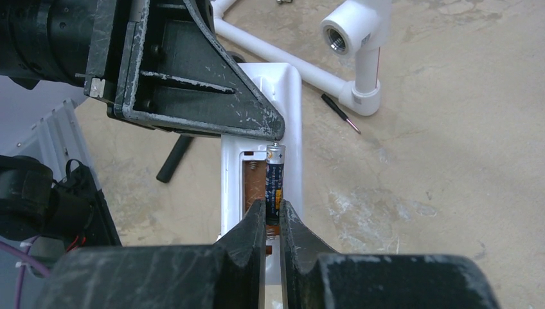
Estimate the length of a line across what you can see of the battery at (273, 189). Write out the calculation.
Physical size ~ 4.1 cm
Endpoints: (273, 225), (275, 142)
Size in the image = sqrt((275 - 273)**2 + (225 - 142)**2) = 83 px
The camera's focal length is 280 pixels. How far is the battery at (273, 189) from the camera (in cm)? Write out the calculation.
Distance from the camera = focal length * physical size / size in the image = 280 * 4.1 / 83 = 13.8 cm
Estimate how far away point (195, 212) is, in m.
0.378
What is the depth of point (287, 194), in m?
0.159
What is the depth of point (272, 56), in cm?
43.2
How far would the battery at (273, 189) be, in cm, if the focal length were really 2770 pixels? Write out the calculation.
Distance from the camera = focal length * physical size / size in the image = 2770 * 4.1 / 83 = 136.8 cm
